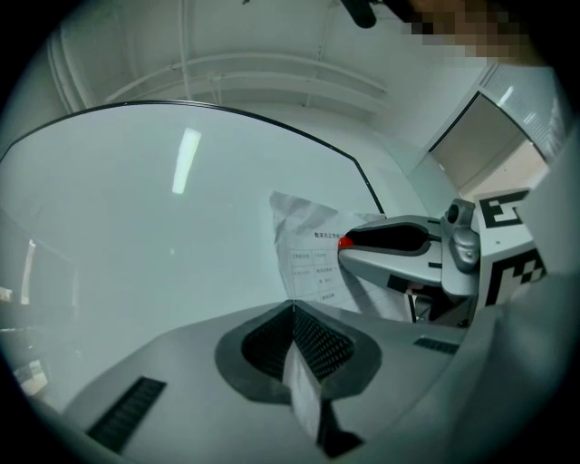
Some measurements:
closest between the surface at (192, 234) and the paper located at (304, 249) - the surface at (192, 234)
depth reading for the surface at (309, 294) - 122mm
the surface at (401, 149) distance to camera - 922mm
